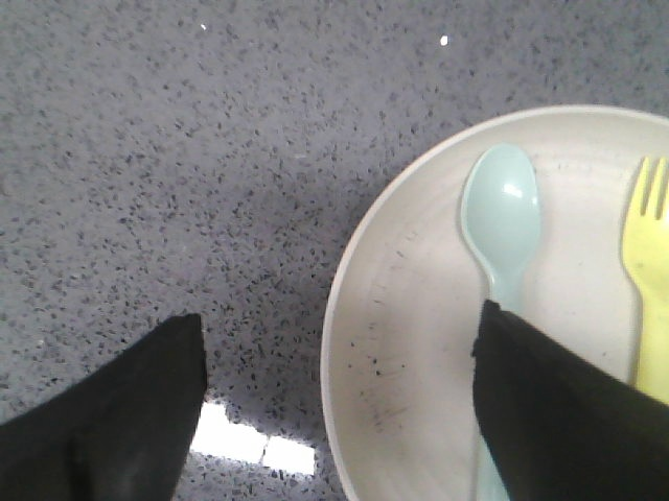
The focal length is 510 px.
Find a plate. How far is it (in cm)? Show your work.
Location: (410, 287)
Edge pixels: (335, 278), (636, 330)
Span in pixels = √((636 − 335)² + (330 − 278)²) = 305 px
Real span ≈ 12.5 cm
Distance from the camera = focal length × real span ÷ span in pixels = 510 × 12.5 ÷ 305 = 20.9 cm
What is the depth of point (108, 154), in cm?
22.9
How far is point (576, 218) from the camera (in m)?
0.218
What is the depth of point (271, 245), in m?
0.219
